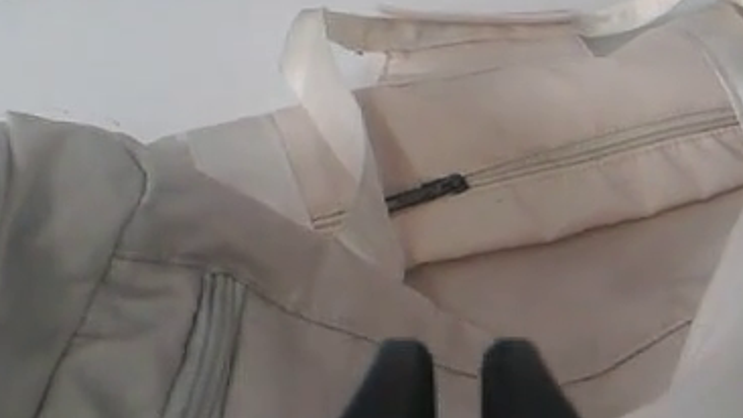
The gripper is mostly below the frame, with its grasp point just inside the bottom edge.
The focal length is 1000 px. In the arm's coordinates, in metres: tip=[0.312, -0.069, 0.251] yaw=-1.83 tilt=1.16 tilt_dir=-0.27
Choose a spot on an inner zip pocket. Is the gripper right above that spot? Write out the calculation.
Inner zip pocket: at (567, 159)
Going straight down, the gripper lands: below the image
Gap right in the image ≈ 0.062 m
Gap up in the image ≈ 0.258 m
Image right, in the arm's axes = (cos(yaw), sin(yaw)) = (cos(-1.83), sin(-1.83)) = (-0.256, -0.967)
Image up, in the arm's axes = (-sin(yaw), cos(yaw)) = (0.967, -0.256)
Move = gap right × image right + gap up × image up = 0.062 × (-0.256, -0.967) + 0.258 × (0.967, -0.256) = (0.234, -0.126) m
Target = tip + move = (0.312, -0.069) + (0.234, -0.126) = (0.546, -0.195) m
Distance to move = √(0.234² + (-0.126)²) = 0.266 m
Lined up (within 0.02 m)? 0.266 ≥ 0.02, so no
